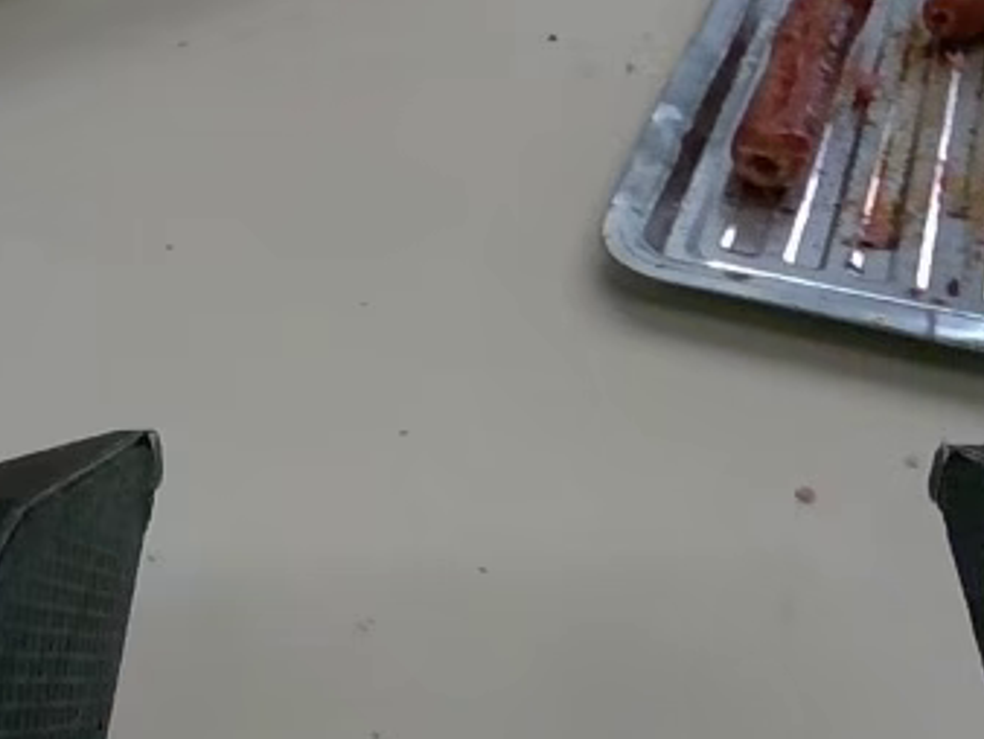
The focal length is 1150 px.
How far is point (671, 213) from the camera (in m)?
0.229
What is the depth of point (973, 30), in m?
0.287
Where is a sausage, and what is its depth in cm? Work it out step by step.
Position in the image: (790, 112)
Edges: (769, 64), (833, 90)
Span in pixels = √((833 − 769)² + (90 − 64)²) = 69 px
True span ≈ 1.6 cm
Depth = focal length × true span ÷ span in pixels = 1150 × 1.6 ÷ 69 = 26.7 cm
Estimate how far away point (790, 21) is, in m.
0.277
